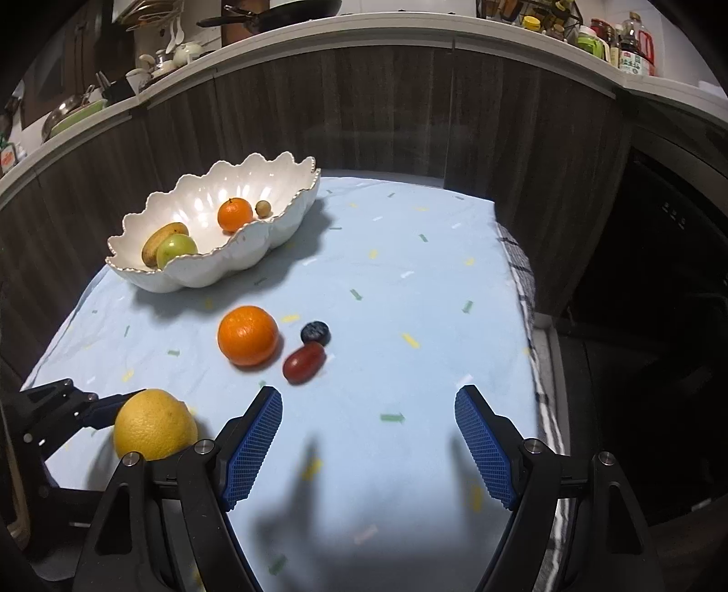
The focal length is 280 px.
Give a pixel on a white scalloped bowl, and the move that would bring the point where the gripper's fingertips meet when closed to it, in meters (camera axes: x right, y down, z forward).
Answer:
(218,269), offset (-0.133, -0.076, 0.091)

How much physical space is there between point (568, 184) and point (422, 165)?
13.30 inches

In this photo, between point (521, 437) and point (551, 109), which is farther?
point (551, 109)

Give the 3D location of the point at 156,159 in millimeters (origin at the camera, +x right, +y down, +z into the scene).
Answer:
(-751, -550, 667)

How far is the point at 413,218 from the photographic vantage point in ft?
1.079

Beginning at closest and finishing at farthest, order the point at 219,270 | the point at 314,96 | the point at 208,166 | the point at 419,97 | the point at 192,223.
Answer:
the point at 219,270
the point at 192,223
the point at 419,97
the point at 314,96
the point at 208,166

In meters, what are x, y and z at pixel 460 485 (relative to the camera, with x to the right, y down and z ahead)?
(0.051, 0.095, 0.130)

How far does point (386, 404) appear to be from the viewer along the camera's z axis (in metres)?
0.170

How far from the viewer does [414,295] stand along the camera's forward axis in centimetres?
23.5

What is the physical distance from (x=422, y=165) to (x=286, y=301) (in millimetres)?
483

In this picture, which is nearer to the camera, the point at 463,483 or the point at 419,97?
the point at 463,483

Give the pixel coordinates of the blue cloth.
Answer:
[409,273]

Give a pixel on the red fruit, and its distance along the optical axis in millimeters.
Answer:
(303, 361), 180 millimeters

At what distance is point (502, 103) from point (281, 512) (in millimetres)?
668

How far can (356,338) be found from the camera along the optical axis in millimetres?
208

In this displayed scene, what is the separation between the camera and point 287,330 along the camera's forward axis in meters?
0.216

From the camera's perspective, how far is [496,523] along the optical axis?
11.0 cm

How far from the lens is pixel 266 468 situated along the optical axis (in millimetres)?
142

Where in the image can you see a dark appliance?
[659,273]

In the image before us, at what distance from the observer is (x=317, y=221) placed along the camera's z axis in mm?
336

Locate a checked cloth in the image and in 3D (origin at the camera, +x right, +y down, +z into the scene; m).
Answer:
[523,283], at (0.150, -0.030, 0.242)

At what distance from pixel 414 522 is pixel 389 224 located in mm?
298
